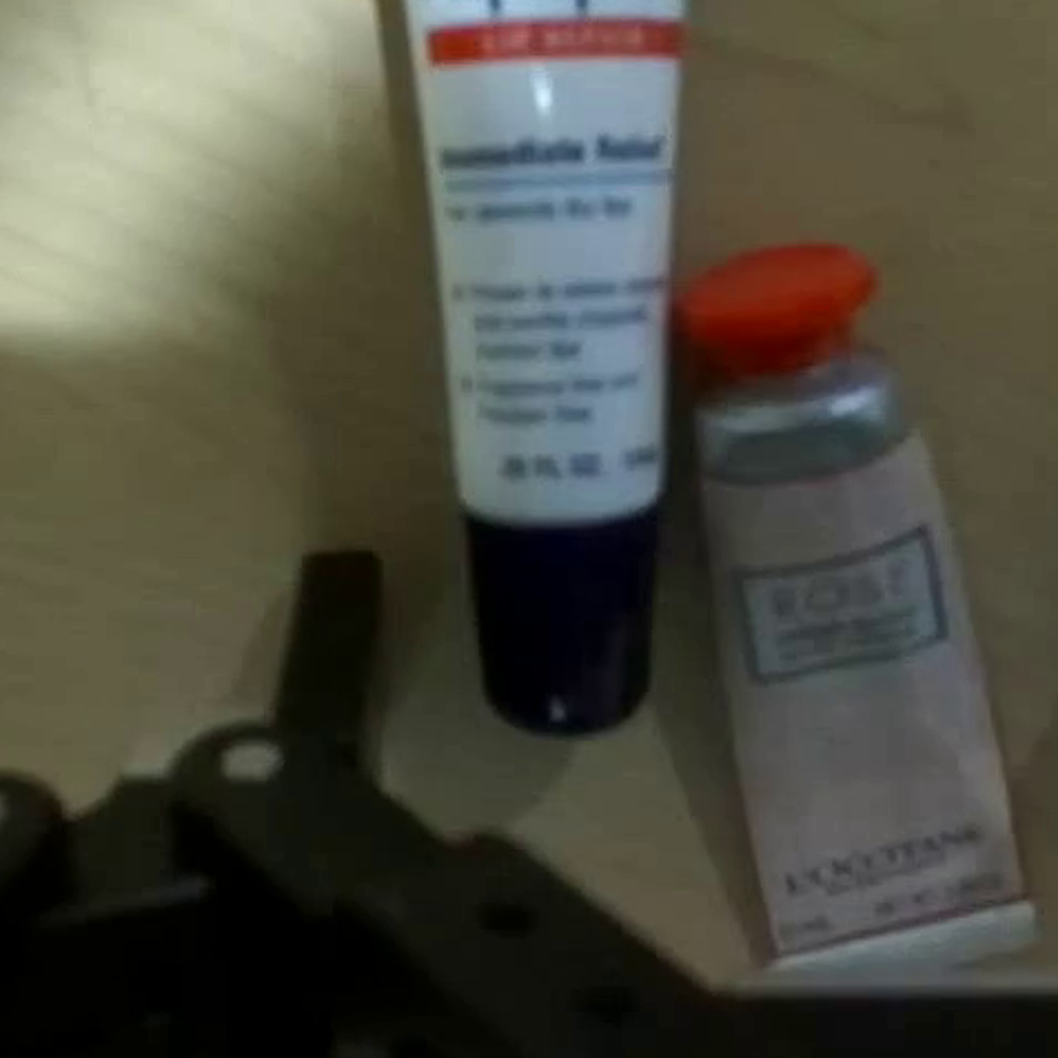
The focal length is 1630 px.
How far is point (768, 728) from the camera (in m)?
0.159
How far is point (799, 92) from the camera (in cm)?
15.1
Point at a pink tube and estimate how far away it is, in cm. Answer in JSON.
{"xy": [868, 693], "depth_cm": 15.7}
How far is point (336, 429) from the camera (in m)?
0.159
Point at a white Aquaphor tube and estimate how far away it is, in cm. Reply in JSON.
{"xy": [553, 220], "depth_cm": 13.8}
